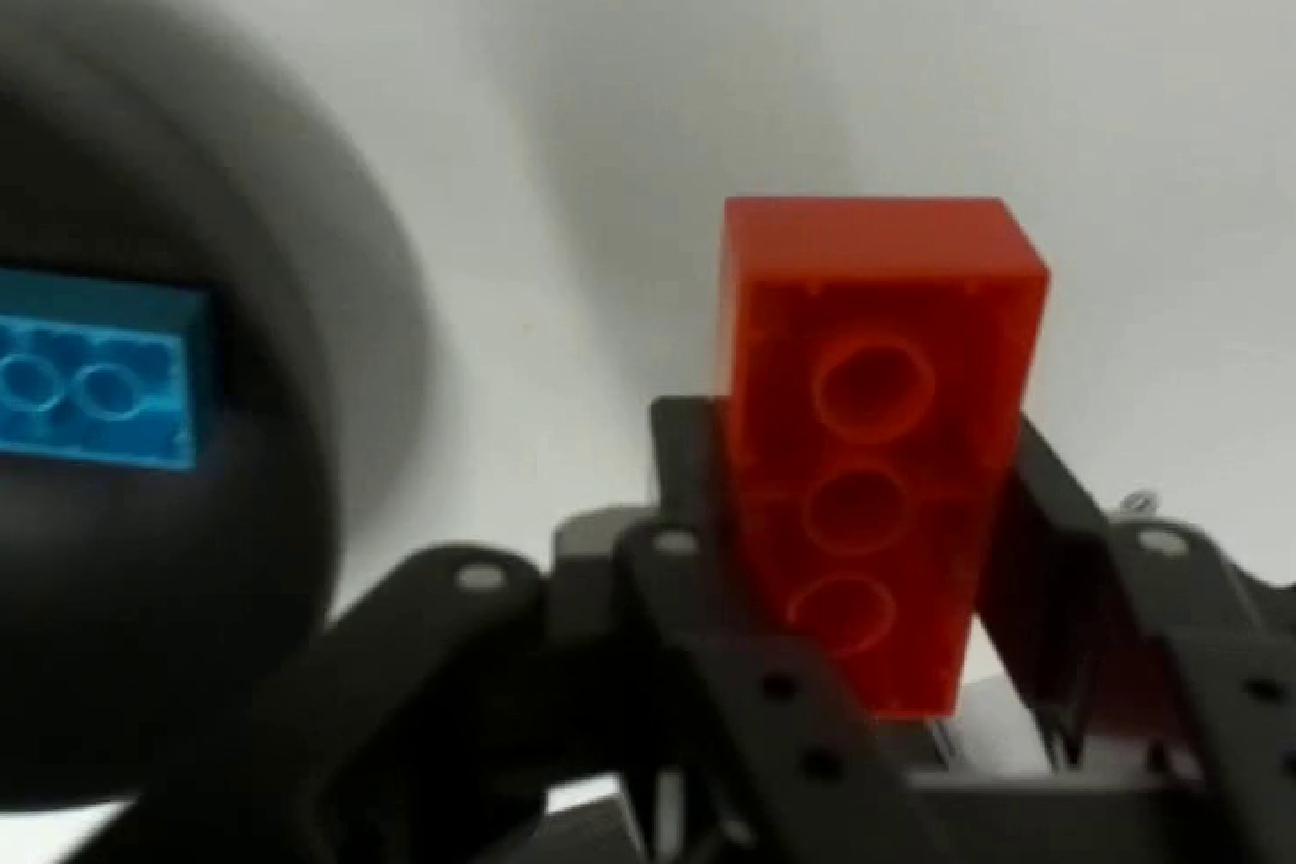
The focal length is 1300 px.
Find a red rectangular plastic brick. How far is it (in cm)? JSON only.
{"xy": [880, 452], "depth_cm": 14.8}
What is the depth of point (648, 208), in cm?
25.5
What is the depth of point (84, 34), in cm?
24.1
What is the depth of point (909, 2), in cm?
22.9
